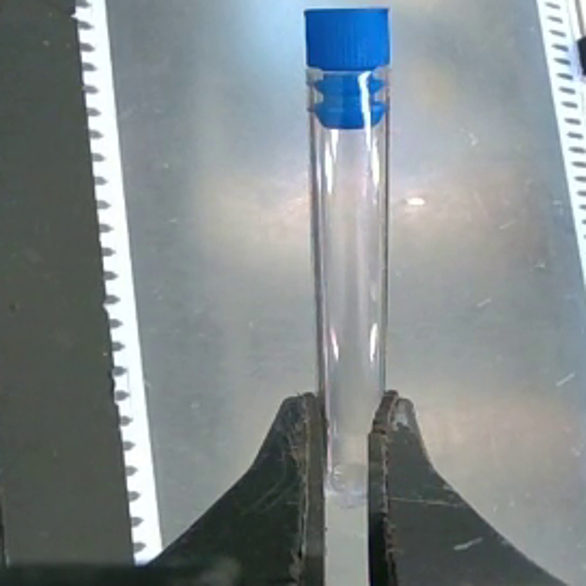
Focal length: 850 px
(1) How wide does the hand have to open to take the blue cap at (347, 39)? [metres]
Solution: Around 0.012m.
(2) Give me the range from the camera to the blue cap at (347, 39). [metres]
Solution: Around 0.120m.
